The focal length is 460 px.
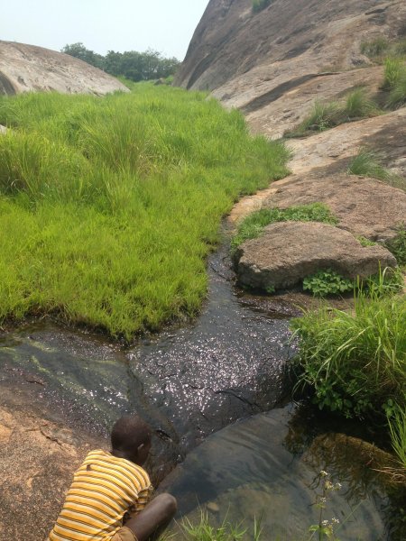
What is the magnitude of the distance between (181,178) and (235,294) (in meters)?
3.48

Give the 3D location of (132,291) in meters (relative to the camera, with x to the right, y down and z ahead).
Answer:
(-0.75, 0.22, 4.89)

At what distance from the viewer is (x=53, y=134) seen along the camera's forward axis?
9.14 m

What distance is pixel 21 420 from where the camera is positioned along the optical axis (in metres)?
3.33

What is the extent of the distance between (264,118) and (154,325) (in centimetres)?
1026

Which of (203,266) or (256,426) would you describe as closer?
(256,426)

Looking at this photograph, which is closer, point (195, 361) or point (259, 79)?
point (195, 361)

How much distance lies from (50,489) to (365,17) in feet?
59.6

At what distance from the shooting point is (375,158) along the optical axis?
838cm

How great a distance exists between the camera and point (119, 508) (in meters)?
2.53

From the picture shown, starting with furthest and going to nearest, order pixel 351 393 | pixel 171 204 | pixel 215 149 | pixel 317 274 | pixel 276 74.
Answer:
pixel 276 74 > pixel 215 149 > pixel 171 204 > pixel 317 274 > pixel 351 393

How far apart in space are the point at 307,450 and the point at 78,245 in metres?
3.49

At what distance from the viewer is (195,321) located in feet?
15.9

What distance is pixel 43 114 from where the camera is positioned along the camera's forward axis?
11336 mm

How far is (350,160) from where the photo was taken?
8.71 meters

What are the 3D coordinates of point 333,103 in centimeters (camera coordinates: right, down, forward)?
(328, -421, 1161)

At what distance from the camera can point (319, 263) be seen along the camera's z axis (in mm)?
5449

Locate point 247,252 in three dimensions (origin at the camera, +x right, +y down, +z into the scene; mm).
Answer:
(560, -221, 5793)

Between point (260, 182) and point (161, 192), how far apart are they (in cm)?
236

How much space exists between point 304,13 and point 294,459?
71.7ft

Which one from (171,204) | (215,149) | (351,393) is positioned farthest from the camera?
(215,149)

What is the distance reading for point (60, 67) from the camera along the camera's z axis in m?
20.1
